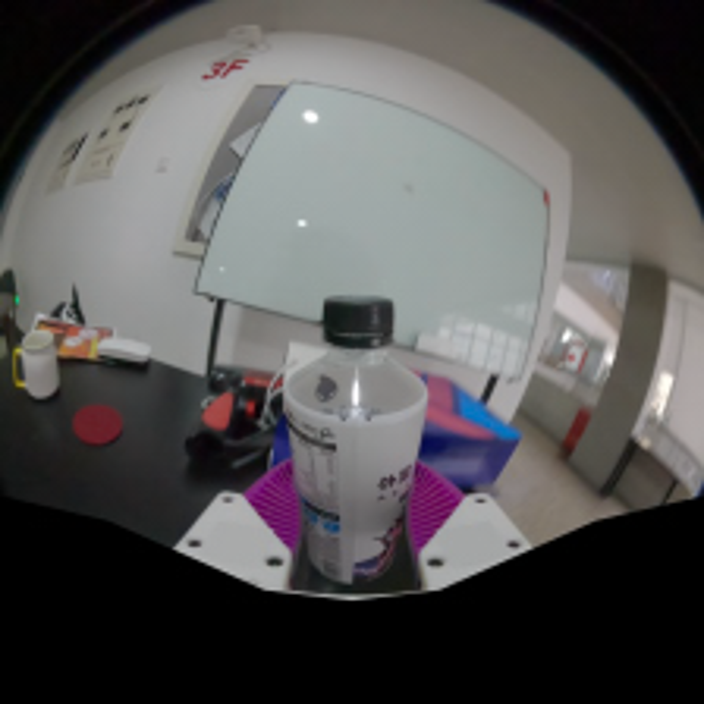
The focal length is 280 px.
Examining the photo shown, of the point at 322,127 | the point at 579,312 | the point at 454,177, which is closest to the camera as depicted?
the point at 322,127

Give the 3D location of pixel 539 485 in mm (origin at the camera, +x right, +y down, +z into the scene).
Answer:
(1746, 1259, 1878)

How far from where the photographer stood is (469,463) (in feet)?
1.28

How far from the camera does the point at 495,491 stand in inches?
67.21

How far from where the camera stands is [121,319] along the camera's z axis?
1071mm

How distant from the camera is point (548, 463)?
7.790 feet

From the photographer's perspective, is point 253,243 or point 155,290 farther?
point 155,290

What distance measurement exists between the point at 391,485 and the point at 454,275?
86.7cm

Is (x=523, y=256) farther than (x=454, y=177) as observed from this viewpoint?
Yes

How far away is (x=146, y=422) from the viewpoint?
301mm

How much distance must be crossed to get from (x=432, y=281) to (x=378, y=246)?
0.20m

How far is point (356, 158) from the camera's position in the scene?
722mm

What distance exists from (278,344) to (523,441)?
10.578 ft

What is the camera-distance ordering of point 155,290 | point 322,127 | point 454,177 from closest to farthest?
point 322,127 → point 454,177 → point 155,290

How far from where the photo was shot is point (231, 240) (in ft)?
2.32

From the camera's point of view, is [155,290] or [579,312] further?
[579,312]

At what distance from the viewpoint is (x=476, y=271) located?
33.83 inches

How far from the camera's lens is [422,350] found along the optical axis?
0.85 metres

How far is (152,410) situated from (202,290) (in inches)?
19.31

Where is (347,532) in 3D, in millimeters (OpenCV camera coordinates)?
(-2, 85, 108)

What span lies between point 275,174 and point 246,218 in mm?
167

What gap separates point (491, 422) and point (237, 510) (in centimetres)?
46.6

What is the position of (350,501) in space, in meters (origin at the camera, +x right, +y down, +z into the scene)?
(-0.001, 0.061, 0.100)
